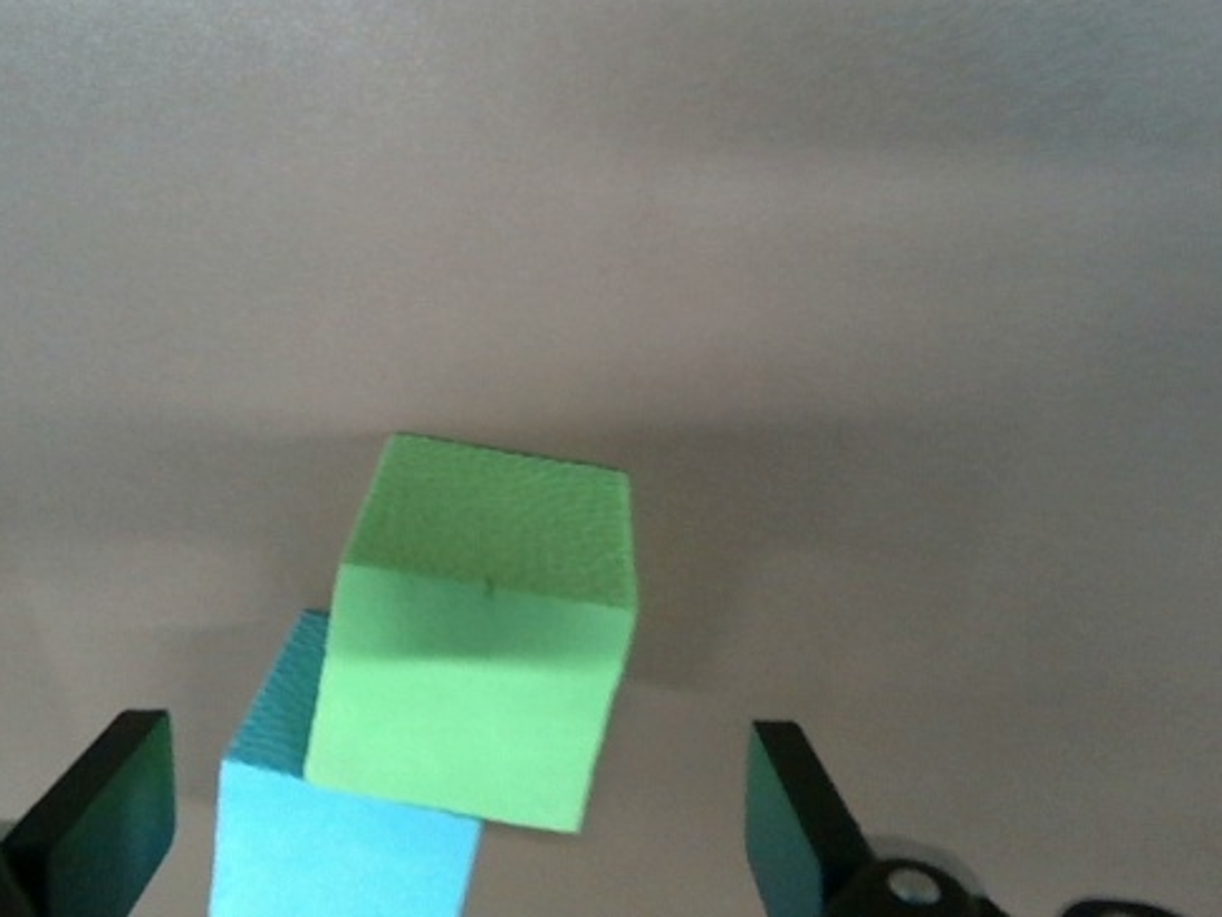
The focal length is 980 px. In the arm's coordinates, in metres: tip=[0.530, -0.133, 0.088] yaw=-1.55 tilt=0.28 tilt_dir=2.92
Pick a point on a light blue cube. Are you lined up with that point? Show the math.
Light blue cube: at (339, 882)
Going straight down, the gripper lands at: (483, 648)
Gap right in the picture ≈ -0.036 m
Gap up in the picture ≈ -0.067 m
Picture right, in the arm's axes = (cos(yaw), sin(yaw)) = (cos(-1.55), sin(-1.55)) = (0.021, -1.000)
Picture up, in the arm's axes = (-sin(yaw), cos(yaw)) = (1.000, 0.021)
Move = gap right × picture right + gap up × picture up = -0.036 × (0.021, -1.000) + (-0.067) × (1.000, 0.021) = (-0.068, 0.035) m
New position = tip + move = (0.530, -0.133) + (-0.068, 0.035) = (0.462, -0.098) m
Distance to move = √((-0.068)² + 0.035²) = 0.076 m
Lined up (within 0.02 m)? 0.076 ≥ 0.02, so no
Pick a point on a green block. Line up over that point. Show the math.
Green block: at (483, 615)
Going straight down, the gripper lands at: (483, 648)
Gap right in the picture ≈ 0.000 m
Gap up in the picture ≈ 0.008 m
Picture right, in the arm's axes = (cos(yaw), sin(yaw)) = (cos(-1.55), sin(-1.55)) = (0.021, -1.000)
Picture up, in the arm's axes = (-sin(yaw), cos(yaw)) = (1.000, 0.021)
Move = gap right × picture right + gap up × picture up = 0.000 × (0.021, -1.000) + 0.008 × (1.000, 0.021) = (0.008, 0.000) m
New position = tip + move = (0.530, -0.133) + (0.008, 0.000) = (0.538, -0.133) m
Distance to move = √(0.008² + 0.000²) = 0.008 m
Lined up already (within 0.02 m)? 0.008 < 0.02, so yes
